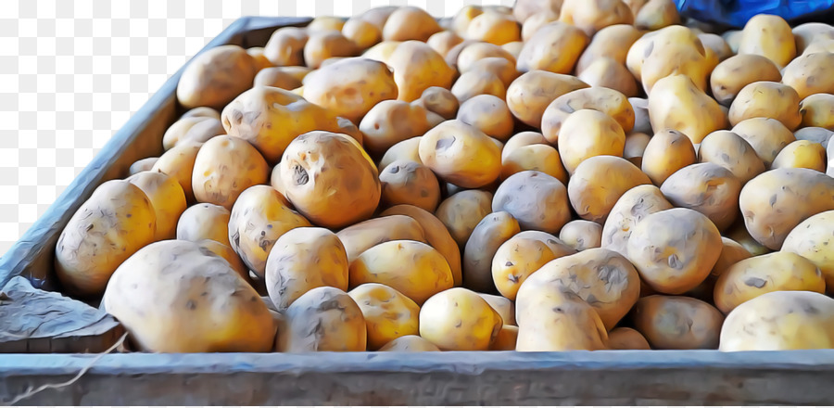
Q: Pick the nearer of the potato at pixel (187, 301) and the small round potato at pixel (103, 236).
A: The potato.
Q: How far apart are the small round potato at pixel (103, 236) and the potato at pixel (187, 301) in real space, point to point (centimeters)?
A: 16.3 centimeters.
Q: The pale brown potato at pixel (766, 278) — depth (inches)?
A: 31.5 inches.
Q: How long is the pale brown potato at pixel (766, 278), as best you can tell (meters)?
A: 0.072 meters.
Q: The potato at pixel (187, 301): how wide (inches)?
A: 2.6 inches.
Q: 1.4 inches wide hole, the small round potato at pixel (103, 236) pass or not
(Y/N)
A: N.
